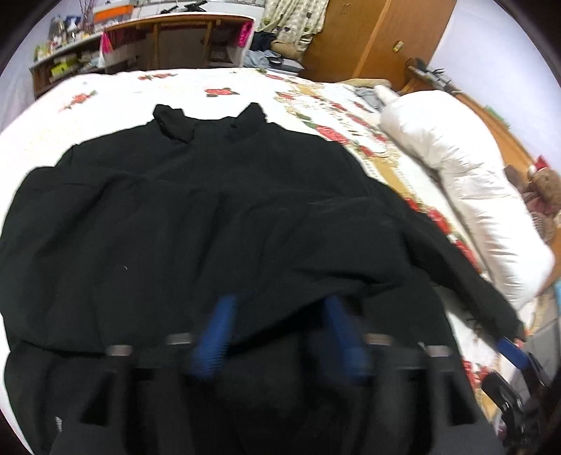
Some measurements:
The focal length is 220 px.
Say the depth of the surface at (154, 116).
~26.0 cm
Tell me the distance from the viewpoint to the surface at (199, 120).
~29.1 cm
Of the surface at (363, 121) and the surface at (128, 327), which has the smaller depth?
The surface at (128, 327)
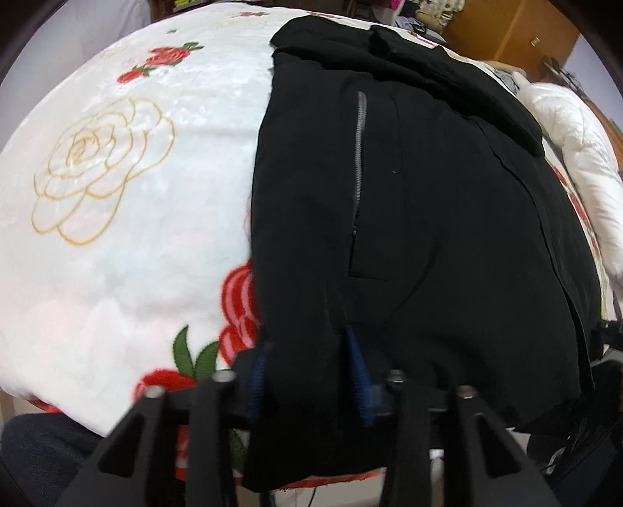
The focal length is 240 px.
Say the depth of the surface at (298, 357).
~9.6 cm
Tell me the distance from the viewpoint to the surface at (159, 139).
~16.5 cm
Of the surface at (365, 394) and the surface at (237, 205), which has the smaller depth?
The surface at (365, 394)
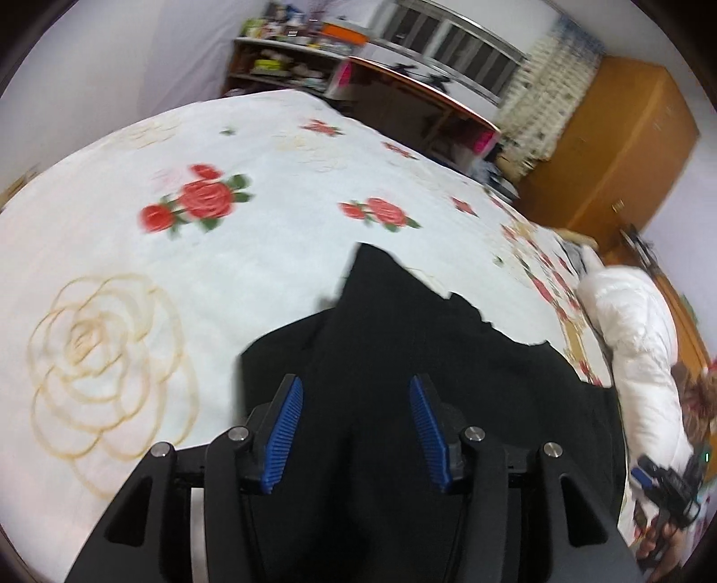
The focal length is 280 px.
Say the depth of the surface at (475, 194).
~98.3 cm
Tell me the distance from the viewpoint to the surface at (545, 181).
~138.4 cm
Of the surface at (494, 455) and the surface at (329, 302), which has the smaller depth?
The surface at (494, 455)
